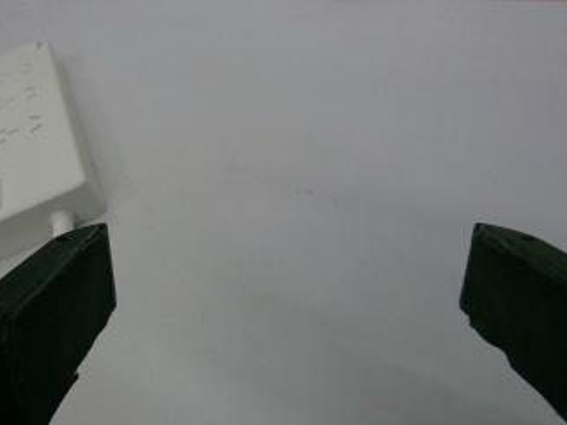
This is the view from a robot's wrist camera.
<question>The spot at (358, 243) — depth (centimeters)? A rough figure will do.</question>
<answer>That's 18 centimeters.</answer>
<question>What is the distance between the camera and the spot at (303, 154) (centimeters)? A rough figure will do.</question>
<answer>22 centimeters.</answer>
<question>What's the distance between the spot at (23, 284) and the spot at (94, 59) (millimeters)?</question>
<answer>approx 332 millimeters</answer>
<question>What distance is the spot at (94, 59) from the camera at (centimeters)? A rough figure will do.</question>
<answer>Close to 33 centimeters.</answer>
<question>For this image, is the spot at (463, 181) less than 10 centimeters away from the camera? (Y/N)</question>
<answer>N</answer>
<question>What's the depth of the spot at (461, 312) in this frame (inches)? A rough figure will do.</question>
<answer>6 inches from the camera.</answer>
